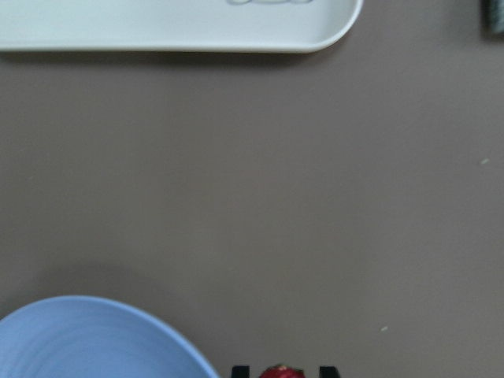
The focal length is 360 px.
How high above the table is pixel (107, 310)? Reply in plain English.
It's 20 mm up.

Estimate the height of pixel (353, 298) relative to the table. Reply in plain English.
Its height is 0 mm.

